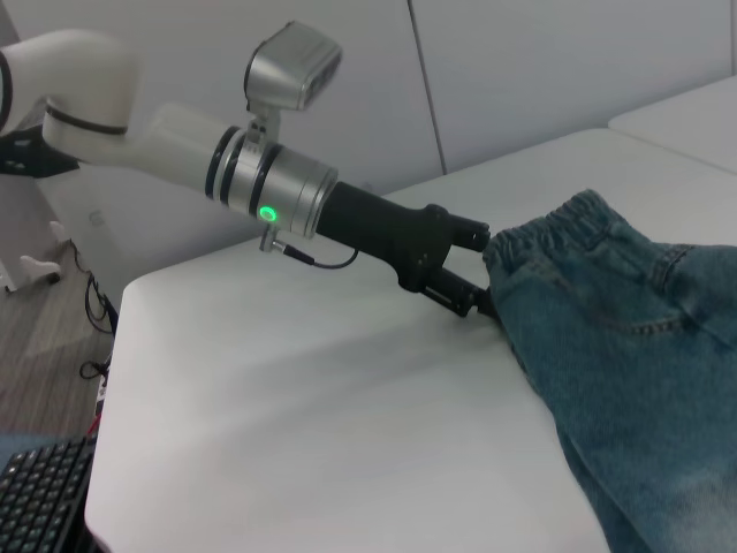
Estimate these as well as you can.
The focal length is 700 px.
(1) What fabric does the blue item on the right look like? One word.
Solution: Denim
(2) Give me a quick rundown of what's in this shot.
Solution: A white robot arm with a black two-finger gripper and a camera mounted on top reaches over a white table to a blue denim garment with an elastic waistband. Part of a black keyboard shows at the lower left, with some cables and a wood-look floor behind it.
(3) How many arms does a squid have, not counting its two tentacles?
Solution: A squid has eight arms.
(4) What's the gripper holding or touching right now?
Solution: The waistband of a denim garment
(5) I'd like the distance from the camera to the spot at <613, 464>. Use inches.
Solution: 14 in
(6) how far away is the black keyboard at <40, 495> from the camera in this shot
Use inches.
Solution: 30 in
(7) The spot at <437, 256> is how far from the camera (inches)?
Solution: 19 in
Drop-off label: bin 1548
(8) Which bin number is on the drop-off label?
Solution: Bin 1548
